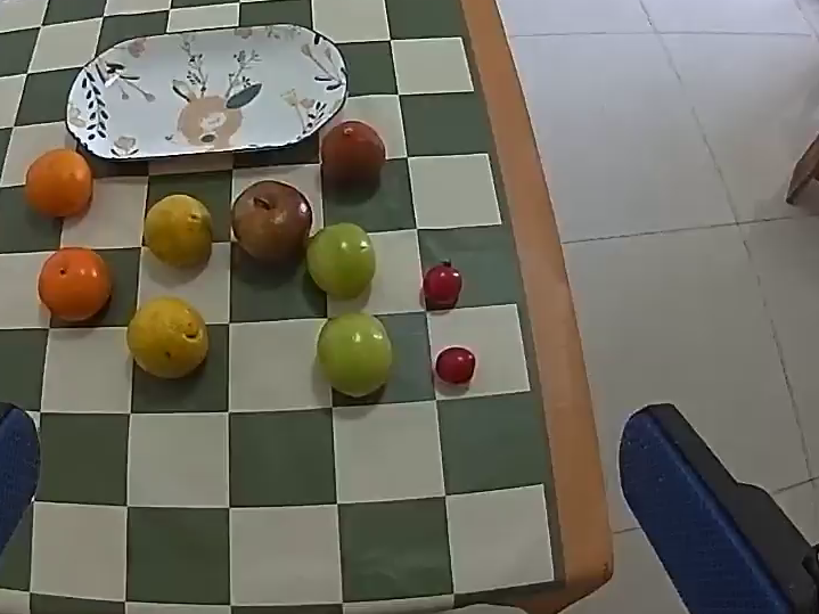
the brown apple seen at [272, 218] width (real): 2.4 in
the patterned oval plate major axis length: 10.6 in
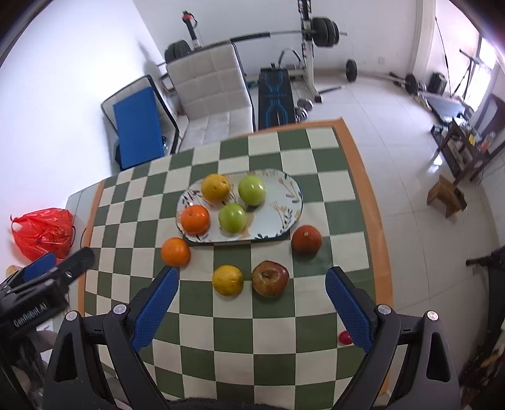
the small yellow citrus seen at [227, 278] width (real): 2.1 in
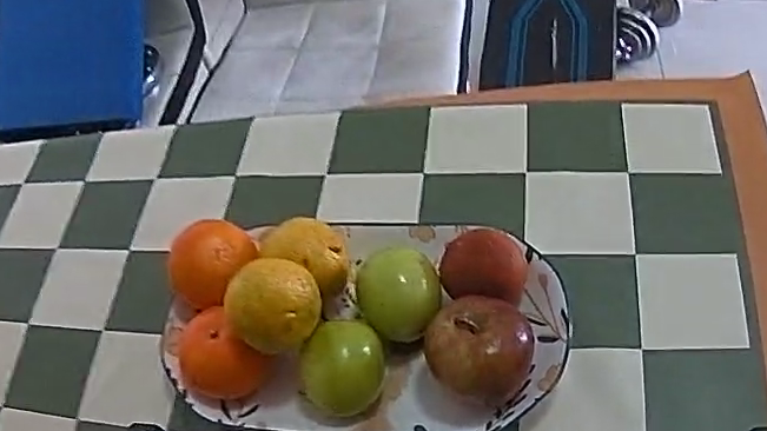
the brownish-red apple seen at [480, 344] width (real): 2.4 in
